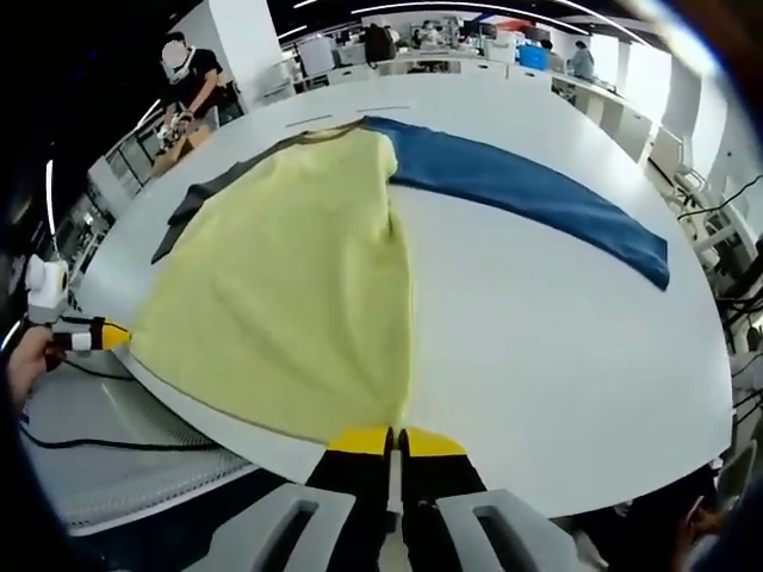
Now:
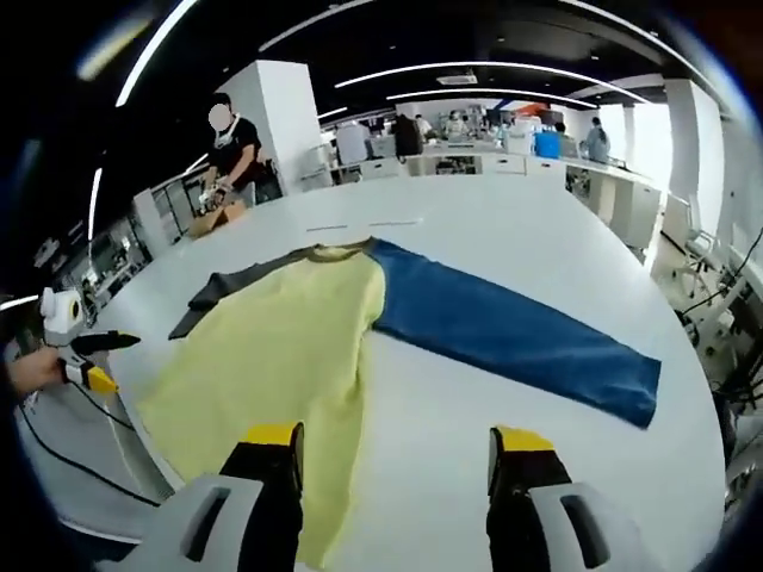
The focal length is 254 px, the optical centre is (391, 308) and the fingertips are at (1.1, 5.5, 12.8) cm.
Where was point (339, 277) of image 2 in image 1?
[340, 149]
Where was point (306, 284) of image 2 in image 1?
[304, 161]
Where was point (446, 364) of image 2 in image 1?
[475, 207]
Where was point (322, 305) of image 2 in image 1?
[328, 171]
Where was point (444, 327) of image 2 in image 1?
[465, 178]
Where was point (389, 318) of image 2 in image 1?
[406, 173]
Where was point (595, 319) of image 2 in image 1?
[602, 192]
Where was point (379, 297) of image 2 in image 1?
[391, 158]
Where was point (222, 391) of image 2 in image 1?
[224, 280]
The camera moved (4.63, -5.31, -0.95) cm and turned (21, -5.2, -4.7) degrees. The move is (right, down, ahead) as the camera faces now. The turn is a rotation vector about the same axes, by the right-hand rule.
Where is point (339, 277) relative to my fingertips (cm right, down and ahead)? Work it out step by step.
In image 1: (340, 149)
Lens distortion: too large to triangulate
Estimated depth ≈ 33.6 cm
Right of the camera ≈ -7.0 cm
Down from the camera ≈ -4.3 cm
From the fingertips = (right, down, depth) - fingertips = (-7.0, -4.3, 33.6) - (1.1, 5.5, 12.8) = (-8.1, -9.8, 20.8) cm
Is that point where the fingertips would close? no
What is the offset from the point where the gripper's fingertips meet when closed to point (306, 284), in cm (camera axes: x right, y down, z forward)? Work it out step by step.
In image 1: (304, 161)
Lens distortion: too large to triangulate
Estimated depth ≈ 34.0 cm
Right of the camera ≈ -11.8 cm
Down from the camera ≈ -3.4 cm
From the fingertips = (right, down, depth) - fingertips = (-11.8, -3.4, 34.0) - (1.1, 5.5, 12.8) = (-12.9, -8.9, 21.2) cm
Is that point where the fingertips would close? no
